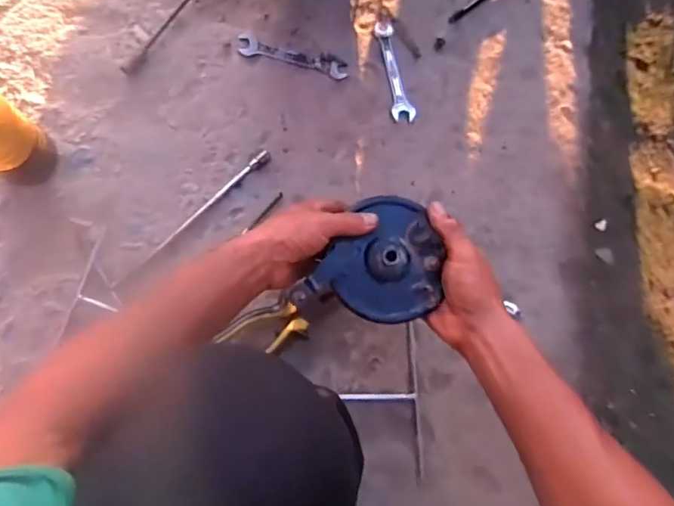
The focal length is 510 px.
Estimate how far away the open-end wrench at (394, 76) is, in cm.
73.3
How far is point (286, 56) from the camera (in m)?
0.728
